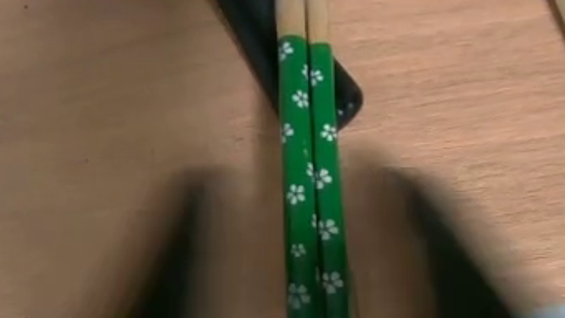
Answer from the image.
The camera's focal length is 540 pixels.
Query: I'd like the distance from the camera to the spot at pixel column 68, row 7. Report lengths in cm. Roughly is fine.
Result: ~18 cm.
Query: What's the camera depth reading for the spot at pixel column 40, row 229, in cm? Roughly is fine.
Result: ~15 cm.
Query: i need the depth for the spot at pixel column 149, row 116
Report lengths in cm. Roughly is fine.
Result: ~16 cm.
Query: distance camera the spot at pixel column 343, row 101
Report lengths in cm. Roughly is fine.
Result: ~16 cm.
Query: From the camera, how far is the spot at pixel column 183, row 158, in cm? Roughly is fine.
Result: ~16 cm.
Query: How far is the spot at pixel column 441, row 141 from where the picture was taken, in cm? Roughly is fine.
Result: ~16 cm.
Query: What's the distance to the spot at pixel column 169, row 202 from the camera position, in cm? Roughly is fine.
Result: ~15 cm.
